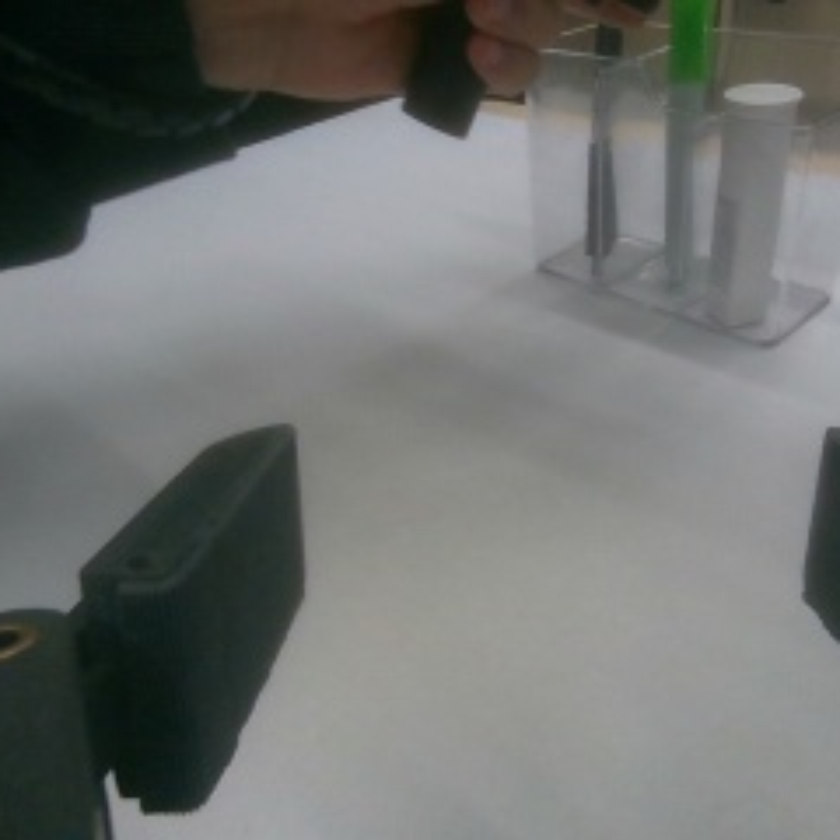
Q: Looking at the white tube @ (761, 103), how wide is it? I need it in mm.
A: 21
Q: I'd like the real length of the white tube @ (761, 103), please. I need it in mm.
A: 89
